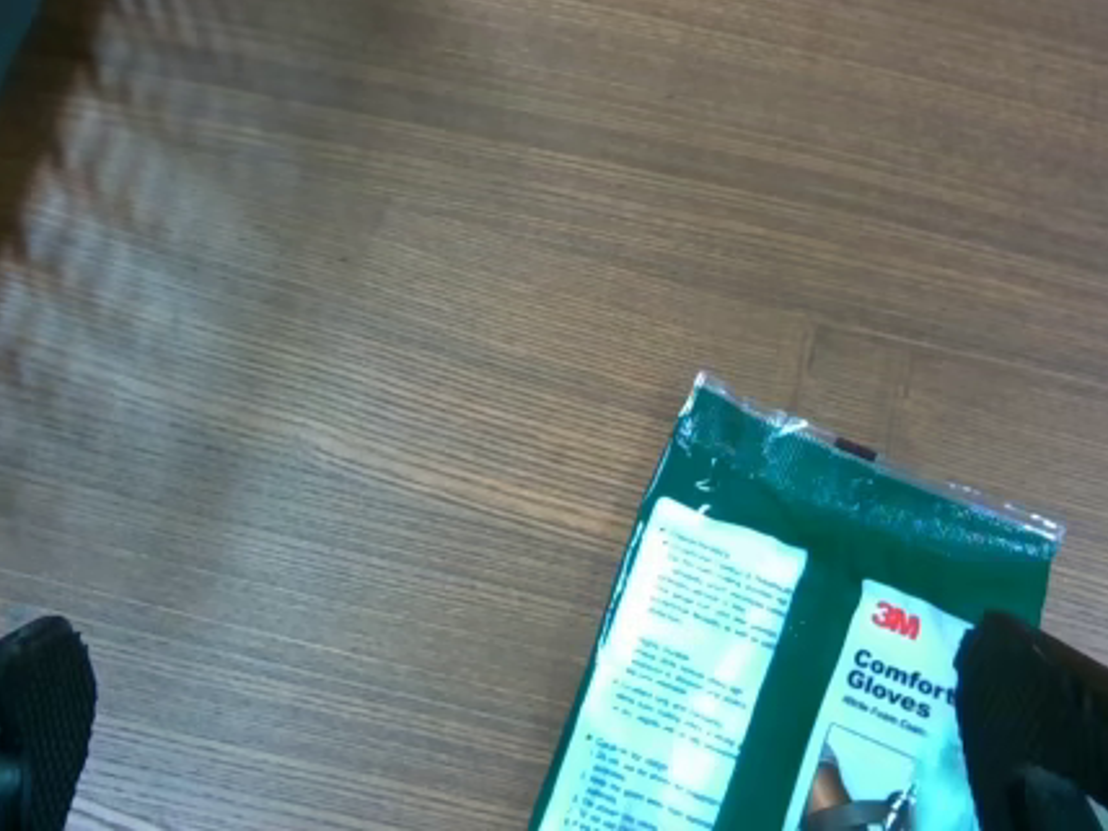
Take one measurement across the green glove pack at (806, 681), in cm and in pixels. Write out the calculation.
Actual size: about 11.3 cm
Endpoints: (612, 600), (949, 741)
Apparent size = sqrt((949 - 612)^2 + (741 - 600)^2) = 365 px
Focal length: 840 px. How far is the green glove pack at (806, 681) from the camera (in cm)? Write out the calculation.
Depth = focal length * actual size / apparent size = 840 * 11.3 / 365 = 26.0 cm
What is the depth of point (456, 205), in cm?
31.4
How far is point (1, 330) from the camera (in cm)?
29.5
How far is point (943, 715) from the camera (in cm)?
26.1
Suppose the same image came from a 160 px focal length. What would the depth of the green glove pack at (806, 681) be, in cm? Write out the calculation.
Depth = focal length * actual size / apparent size = 160 * 11.3 / 365 = 5.0 cm
